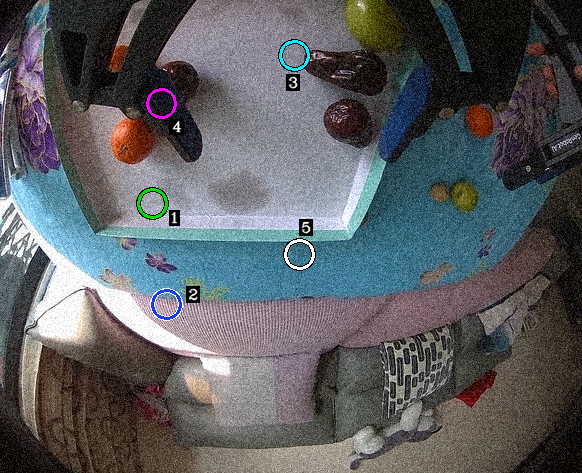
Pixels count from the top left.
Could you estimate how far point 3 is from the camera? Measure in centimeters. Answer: 13
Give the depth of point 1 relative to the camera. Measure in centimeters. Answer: 20
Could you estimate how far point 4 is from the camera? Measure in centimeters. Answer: 6
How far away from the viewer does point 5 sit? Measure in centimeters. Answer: 28
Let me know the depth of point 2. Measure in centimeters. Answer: 38
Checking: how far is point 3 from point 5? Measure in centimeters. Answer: 22
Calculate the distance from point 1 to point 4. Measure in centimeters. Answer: 17
